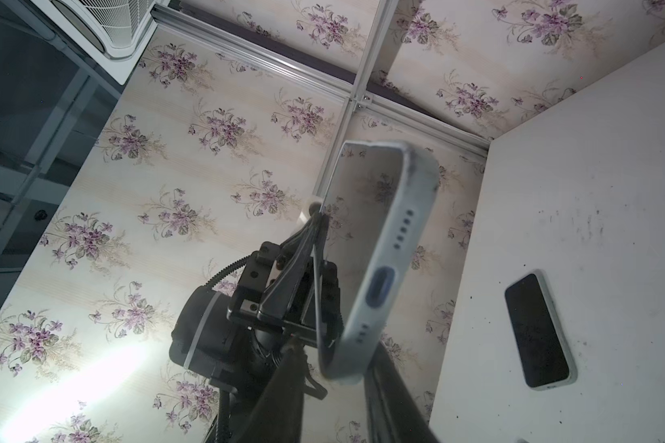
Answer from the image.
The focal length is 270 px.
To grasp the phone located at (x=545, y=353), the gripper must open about 6.9 cm.
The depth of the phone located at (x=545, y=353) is 38.1 cm.
